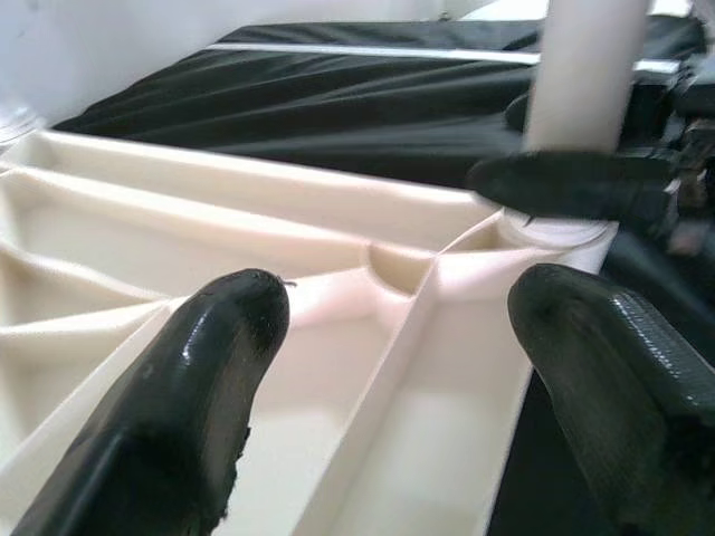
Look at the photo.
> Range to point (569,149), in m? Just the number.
0.186
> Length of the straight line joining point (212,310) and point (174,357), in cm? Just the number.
1.2
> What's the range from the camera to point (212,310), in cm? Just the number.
7.4
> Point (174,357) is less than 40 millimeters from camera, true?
no
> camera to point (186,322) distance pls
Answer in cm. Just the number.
7.0
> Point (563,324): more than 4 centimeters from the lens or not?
yes
